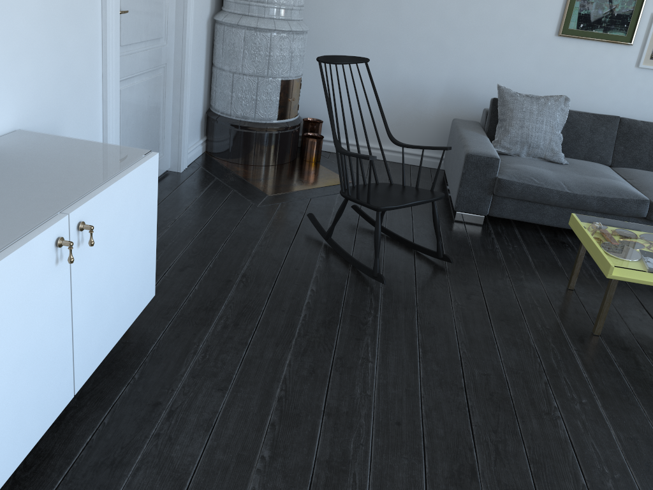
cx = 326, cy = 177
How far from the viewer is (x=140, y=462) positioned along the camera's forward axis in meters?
1.67

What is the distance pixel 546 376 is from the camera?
2303 mm

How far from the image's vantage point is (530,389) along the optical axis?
221 cm

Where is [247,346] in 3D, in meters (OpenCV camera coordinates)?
(-0.32, 0.67, 2.24)

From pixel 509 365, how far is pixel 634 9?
3.20 meters

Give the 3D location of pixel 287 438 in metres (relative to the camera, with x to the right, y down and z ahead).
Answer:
(-0.13, 0.84, 1.83)

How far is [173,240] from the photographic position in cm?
300

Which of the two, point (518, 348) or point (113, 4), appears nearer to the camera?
point (518, 348)

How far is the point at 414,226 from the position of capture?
3582mm

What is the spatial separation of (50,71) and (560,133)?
3.32 meters

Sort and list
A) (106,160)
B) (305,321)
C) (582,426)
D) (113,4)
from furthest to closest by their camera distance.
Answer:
(106,160) → (113,4) → (305,321) → (582,426)

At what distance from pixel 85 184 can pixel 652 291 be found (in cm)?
860

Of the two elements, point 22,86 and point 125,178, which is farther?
point 22,86

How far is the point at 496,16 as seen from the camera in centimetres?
438

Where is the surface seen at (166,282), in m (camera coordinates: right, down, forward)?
(-0.74, 0.48, 2.61)

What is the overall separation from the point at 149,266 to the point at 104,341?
14.5 inches

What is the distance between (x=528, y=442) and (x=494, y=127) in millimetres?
2703

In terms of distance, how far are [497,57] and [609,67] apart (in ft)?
2.83

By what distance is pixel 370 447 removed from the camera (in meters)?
1.83

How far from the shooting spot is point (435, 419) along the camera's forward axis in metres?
1.99

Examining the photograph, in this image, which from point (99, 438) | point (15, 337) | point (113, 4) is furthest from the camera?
point (113, 4)

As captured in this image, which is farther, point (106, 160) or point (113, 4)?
point (106, 160)

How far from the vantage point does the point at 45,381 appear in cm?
154
